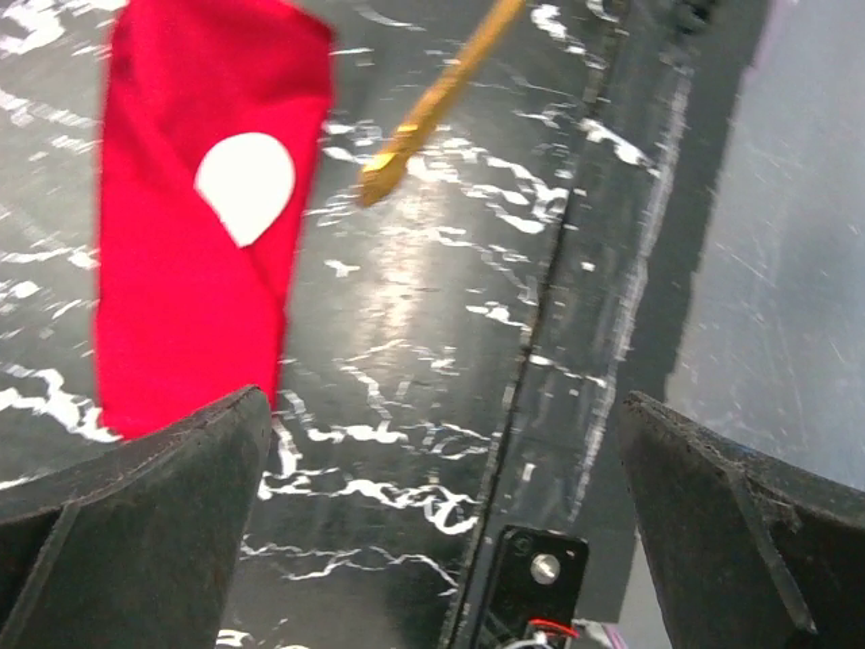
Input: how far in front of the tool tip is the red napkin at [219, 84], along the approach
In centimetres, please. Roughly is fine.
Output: roughly 22 cm
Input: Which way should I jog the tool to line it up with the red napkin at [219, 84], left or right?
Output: left
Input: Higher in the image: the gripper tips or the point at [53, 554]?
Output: the gripper tips
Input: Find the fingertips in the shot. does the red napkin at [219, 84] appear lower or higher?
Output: higher
